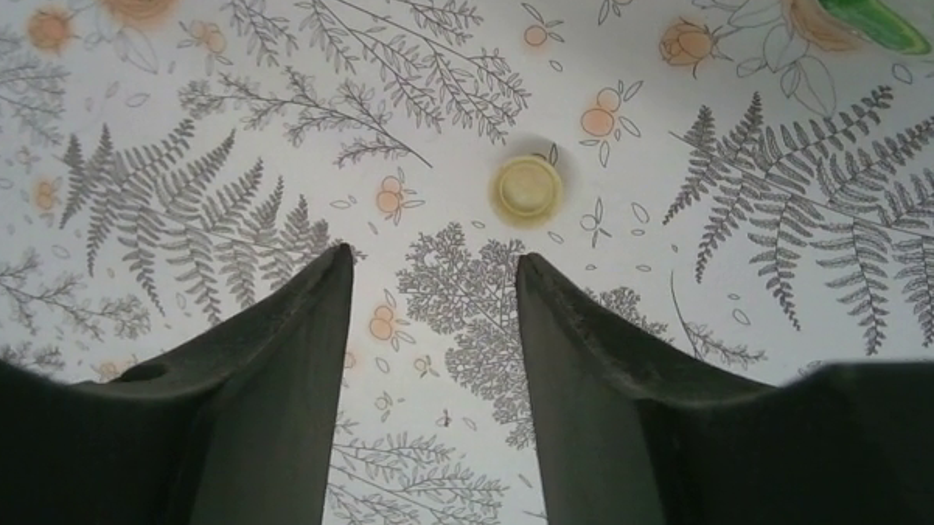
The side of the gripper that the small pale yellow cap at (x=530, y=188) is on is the right.
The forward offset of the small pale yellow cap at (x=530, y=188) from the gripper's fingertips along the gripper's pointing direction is 8.3 cm.
